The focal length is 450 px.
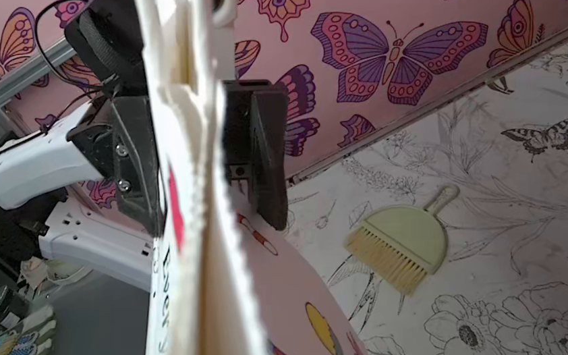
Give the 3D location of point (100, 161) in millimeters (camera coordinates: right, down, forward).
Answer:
(-160, -13, 375)

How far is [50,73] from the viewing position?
67.9 centimetres

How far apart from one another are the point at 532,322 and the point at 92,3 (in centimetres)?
51.1

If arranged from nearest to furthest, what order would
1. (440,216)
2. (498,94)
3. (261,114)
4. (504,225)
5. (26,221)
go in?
(261,114) → (26,221) → (504,225) → (440,216) → (498,94)

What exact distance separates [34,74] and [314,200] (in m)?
0.493

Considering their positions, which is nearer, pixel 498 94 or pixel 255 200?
pixel 255 200

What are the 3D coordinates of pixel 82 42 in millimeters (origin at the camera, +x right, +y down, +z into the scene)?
(-153, -95, 315)

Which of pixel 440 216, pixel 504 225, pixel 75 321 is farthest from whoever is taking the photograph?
pixel 75 321

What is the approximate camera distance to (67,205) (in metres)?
0.515

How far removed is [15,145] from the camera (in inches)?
17.09

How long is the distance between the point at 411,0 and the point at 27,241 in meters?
0.661

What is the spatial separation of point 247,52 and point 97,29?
1.535ft

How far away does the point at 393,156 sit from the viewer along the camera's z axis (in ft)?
2.515

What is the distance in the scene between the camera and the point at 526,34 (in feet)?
2.780

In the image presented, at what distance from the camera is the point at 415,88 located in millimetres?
857

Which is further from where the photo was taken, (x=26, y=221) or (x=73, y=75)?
(x=73, y=75)

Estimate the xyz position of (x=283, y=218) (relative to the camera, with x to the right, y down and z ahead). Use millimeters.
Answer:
(-2, 18, 241)

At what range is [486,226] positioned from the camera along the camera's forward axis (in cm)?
62.5

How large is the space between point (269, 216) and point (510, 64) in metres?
0.731

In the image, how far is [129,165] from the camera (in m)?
0.251

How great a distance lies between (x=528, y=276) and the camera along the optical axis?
56.7cm

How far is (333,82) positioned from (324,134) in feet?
0.322

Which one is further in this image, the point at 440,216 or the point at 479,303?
the point at 440,216
